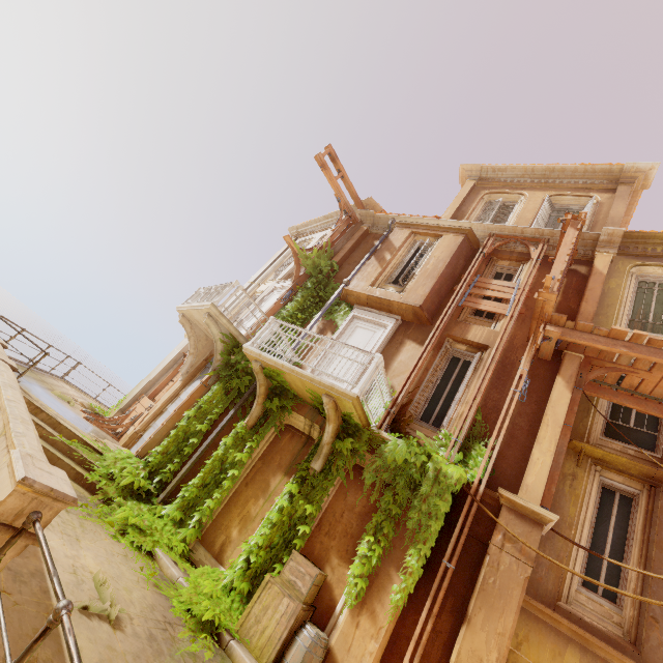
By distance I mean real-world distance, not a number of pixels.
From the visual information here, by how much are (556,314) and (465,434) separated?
138 inches

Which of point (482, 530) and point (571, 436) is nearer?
point (482, 530)

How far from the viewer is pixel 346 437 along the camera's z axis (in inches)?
301

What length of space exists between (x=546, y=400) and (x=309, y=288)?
26.4ft

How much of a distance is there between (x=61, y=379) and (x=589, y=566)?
64.7ft

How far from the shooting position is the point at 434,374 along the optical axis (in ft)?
29.7

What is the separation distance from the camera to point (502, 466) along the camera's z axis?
275 inches

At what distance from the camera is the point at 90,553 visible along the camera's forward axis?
512 centimetres

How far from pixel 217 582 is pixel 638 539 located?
8677mm

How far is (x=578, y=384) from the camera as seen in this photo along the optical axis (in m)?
7.65

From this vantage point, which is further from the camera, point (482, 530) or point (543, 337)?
point (543, 337)

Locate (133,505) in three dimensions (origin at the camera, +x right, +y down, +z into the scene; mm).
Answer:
(-4491, 3928, 7504)

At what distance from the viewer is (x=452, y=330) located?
964cm

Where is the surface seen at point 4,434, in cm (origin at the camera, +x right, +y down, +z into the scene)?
(-372, 117, 377)

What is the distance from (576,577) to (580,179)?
12.6m

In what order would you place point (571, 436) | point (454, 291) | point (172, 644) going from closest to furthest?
point (172, 644)
point (571, 436)
point (454, 291)

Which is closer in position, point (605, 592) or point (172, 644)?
point (172, 644)

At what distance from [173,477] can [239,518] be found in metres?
2.48

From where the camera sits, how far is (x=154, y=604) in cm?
509

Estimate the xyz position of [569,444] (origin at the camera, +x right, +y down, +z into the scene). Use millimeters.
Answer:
(5922, 2826, 8258)

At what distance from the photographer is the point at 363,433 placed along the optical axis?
764 centimetres

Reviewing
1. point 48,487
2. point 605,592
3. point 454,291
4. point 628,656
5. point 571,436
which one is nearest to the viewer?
point 48,487

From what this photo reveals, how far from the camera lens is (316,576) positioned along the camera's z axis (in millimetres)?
6094
